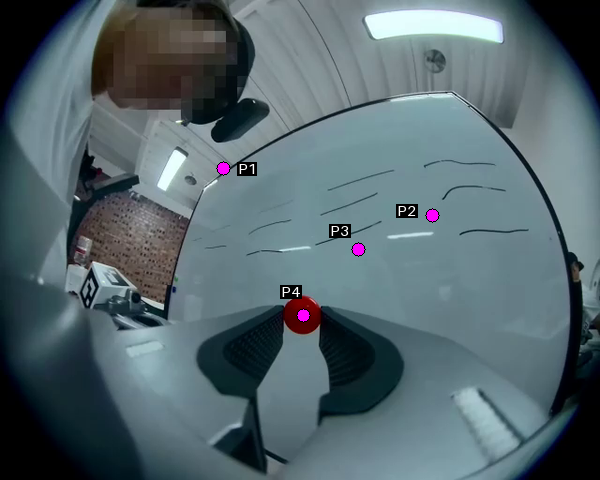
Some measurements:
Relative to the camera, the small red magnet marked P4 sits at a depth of 9.7 centimetres.
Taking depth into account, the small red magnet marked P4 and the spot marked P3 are 13.8 centimetres apart.
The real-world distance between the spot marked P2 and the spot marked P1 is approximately 243.4 centimetres.
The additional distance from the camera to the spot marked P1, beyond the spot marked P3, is 167.9 centimetres.
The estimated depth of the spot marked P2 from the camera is 16.0 centimetres.
